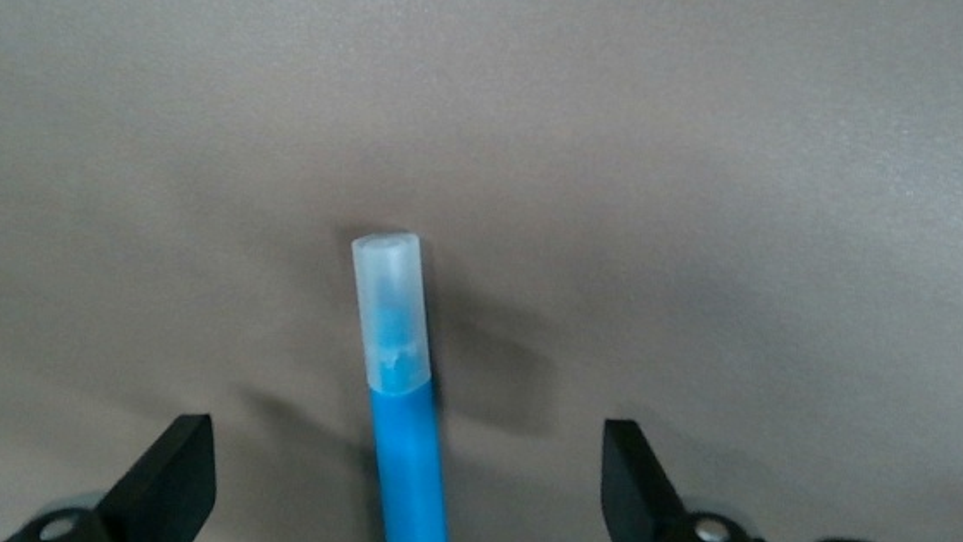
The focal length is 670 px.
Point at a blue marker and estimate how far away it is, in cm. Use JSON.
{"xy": [404, 449], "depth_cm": 16.1}
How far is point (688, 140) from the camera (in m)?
0.155
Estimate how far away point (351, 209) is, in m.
0.160
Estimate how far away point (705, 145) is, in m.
0.155
